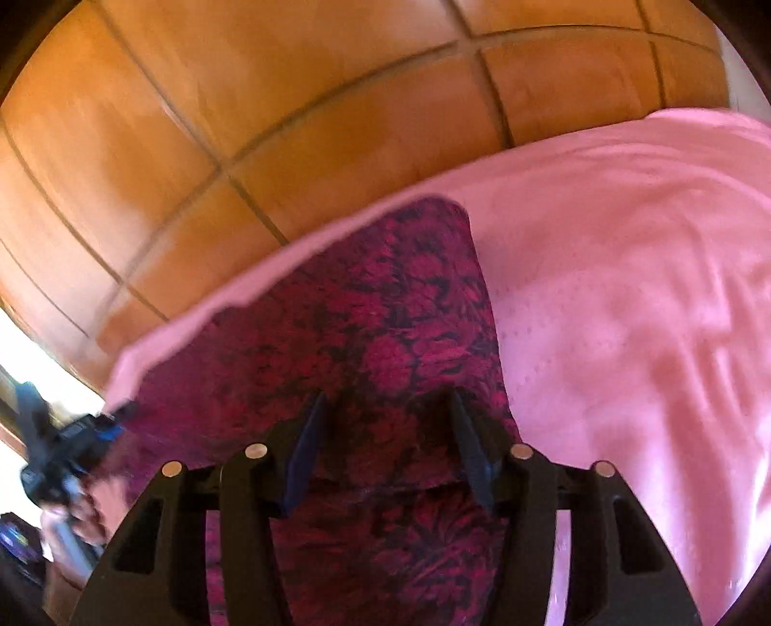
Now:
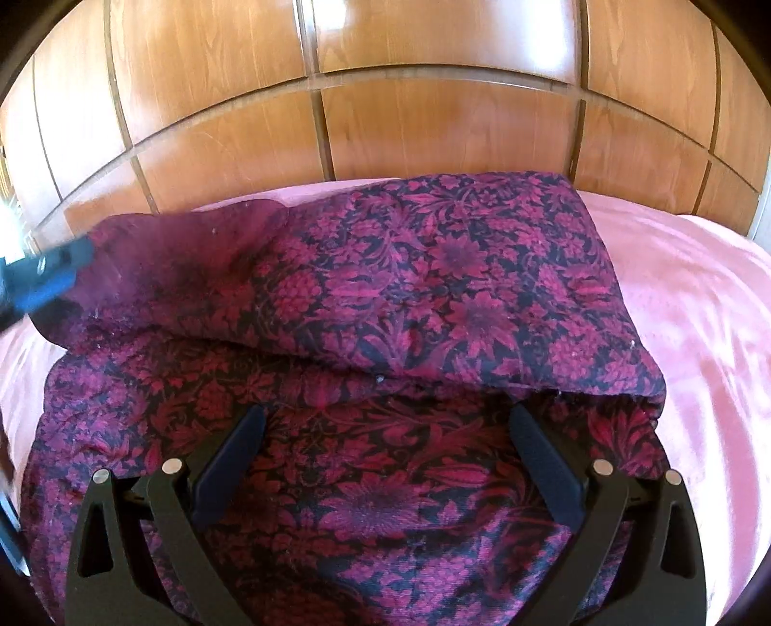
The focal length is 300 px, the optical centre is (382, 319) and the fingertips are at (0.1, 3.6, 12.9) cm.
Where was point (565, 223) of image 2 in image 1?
[417, 269]
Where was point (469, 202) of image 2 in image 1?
[321, 284]
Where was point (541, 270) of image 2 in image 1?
[369, 350]
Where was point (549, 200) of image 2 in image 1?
[402, 245]
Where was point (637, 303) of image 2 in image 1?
[552, 306]
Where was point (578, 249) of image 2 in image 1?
[429, 301]
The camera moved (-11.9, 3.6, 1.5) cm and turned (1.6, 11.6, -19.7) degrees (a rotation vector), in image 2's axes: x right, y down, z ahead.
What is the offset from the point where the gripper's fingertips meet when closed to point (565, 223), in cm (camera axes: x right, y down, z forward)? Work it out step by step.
Match in image 1: (417, 269)
Lens distortion: too large to triangulate
Depth: about 13.9 cm
Right of the camera: about 10.3 cm
Down from the camera: about -5.4 cm
Offset = (right, down, depth) - fingertips = (10.3, -5.4, 13.9) - (0.1, 3.6, 12.9) = (10.2, -9.0, 1.0) cm
Would the fingertips close on that exact spot? no
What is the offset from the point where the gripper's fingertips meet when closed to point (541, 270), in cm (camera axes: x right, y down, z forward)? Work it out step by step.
Match in image 1: (369, 350)
Lens distortion: too large to triangulate
Depth: about 12.2 cm
Right of the camera: about 7.3 cm
Down from the camera: about -2.2 cm
Offset = (right, down, depth) - fingertips = (7.3, -2.2, 12.2) - (0.1, 3.6, 12.9) = (7.2, -5.8, -0.7) cm
Would the fingertips close on that exact spot? no
